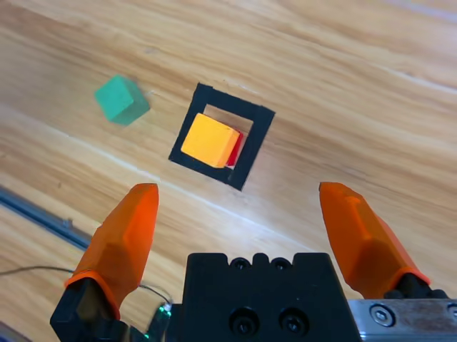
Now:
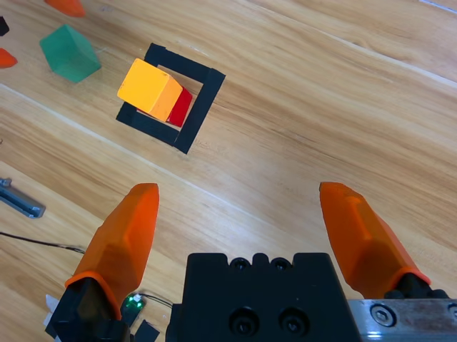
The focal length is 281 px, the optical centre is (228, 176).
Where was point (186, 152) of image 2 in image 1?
[240, 190]
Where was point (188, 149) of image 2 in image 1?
[242, 186]
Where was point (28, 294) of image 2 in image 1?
hidden
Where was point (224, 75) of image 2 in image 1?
[274, 113]
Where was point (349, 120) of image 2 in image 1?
[404, 151]
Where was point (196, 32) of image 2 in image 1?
[242, 70]
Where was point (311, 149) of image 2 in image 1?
[366, 182]
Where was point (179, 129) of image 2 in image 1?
[232, 167]
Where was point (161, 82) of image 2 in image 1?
[224, 136]
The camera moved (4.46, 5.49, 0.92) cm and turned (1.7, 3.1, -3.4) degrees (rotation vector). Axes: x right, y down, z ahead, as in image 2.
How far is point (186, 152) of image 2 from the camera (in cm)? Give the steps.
In image 1: (240, 190)
Lens distortion: small
With the camera's turn undone = (240, 190) rotated by (-1.7, -3.1, 3.4) degrees = (224, 199)
Shift in y = 199 - 152 = 47 px
Pixels from centre = 199 - 176 = 23 px
Depth = (focal length * move down - pixels from centre * move ahead) / shift = (281 * 5.49 - 23 * 0.92) / 47 = (1542.69 - 21.16) / 47 = 1521.53 / 47 = 32.4 cm
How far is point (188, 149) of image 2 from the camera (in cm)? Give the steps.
In image 1: (242, 186)
Lens distortion: small
With the camera's turn undone = (242, 186) rotated by (-1.7, -3.1, 3.4) degrees = (226, 195)
Shift in y = 195 - 149 = 46 px
Pixels from centre = 195 - 176 = 19 px
Depth = (focal length * move down - pixels from centre * move ahead) / shift = (281 * 5.49 - 19 * 0.92) / 46 = (1542.69 - 17.48) / 46 = 1525.21 / 46 = 33.2 cm
